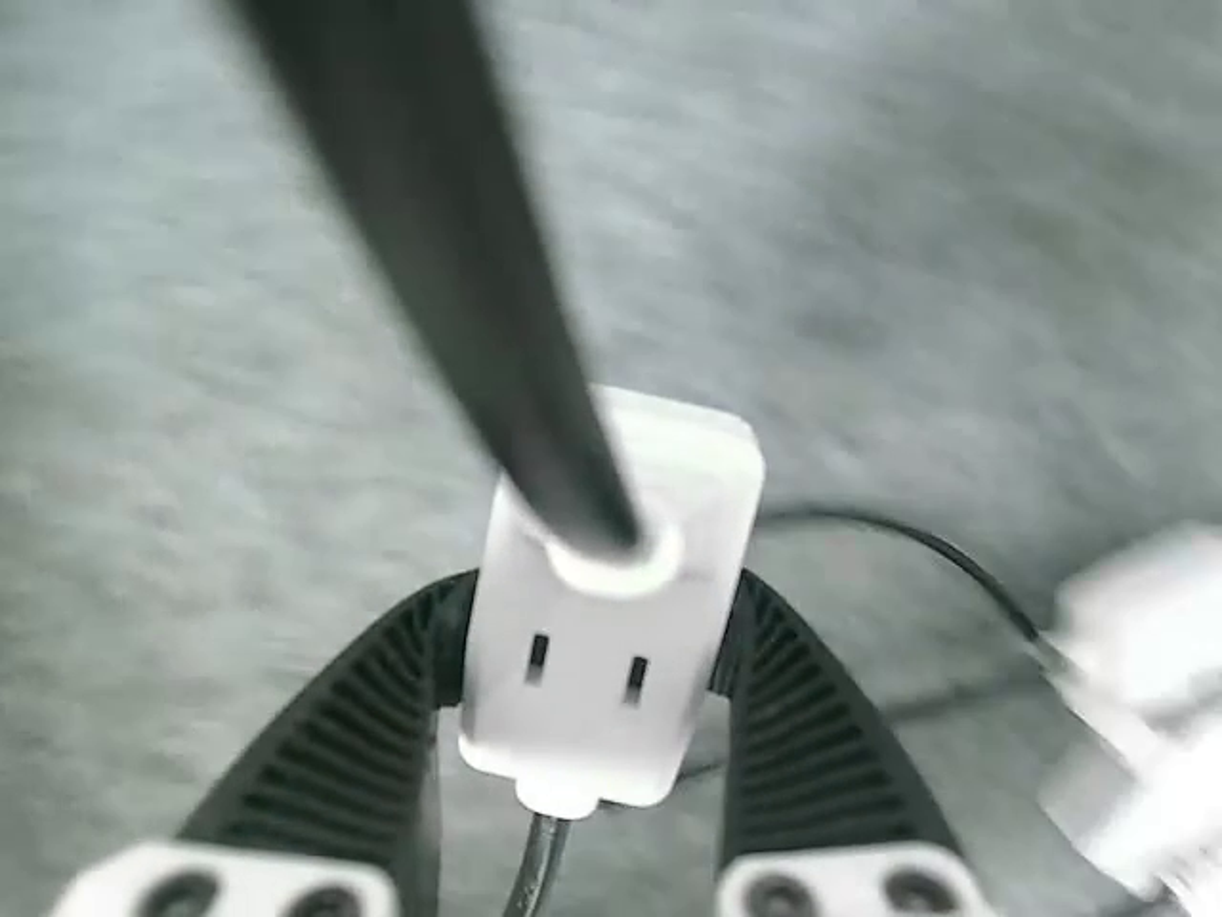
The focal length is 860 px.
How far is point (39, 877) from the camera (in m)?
0.252
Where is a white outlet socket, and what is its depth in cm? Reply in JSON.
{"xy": [594, 690], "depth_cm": 11.6}
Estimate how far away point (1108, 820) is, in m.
0.218
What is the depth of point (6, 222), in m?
0.203
